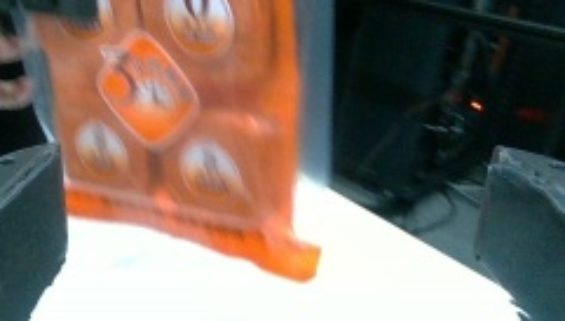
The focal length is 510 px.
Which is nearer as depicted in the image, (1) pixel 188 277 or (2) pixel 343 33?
(1) pixel 188 277

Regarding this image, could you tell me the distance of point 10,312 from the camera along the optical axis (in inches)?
2.88

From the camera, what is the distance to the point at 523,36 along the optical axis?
1.10 metres

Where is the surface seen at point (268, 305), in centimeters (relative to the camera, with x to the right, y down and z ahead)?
(-1.5, 13.6, 48.3)

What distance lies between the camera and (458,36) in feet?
6.15

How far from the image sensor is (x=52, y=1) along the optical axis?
23.1 cm

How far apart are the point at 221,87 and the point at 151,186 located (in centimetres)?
7.6

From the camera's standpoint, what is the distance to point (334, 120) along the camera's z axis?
1812 millimetres

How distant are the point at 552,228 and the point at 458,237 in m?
1.85

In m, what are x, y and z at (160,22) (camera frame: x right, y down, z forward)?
(-0.058, -0.066, 0.235)

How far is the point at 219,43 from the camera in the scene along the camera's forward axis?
9.13 inches

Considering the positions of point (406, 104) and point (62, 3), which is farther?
point (406, 104)

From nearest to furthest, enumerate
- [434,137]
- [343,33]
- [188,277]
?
[188,277], [343,33], [434,137]

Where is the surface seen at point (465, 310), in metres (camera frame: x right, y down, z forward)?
(0.175, 0.146, 0.523)

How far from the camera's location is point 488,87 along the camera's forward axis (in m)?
2.08

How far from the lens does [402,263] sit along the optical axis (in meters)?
0.58

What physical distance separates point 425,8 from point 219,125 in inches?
44.49

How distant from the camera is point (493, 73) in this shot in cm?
205.1

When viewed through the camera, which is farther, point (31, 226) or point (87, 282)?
point (87, 282)

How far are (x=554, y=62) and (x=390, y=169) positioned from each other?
2.002 feet

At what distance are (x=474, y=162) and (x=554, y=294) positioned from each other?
2251 mm

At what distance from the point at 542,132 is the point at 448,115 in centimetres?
32.7

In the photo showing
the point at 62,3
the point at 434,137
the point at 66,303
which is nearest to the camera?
the point at 62,3
